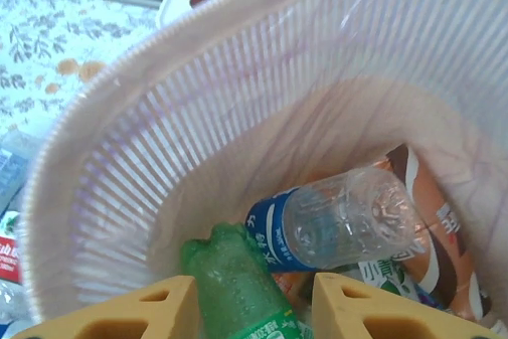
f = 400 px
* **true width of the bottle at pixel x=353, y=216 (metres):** 0.06
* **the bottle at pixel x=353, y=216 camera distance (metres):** 0.25
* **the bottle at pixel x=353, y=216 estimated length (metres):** 0.11
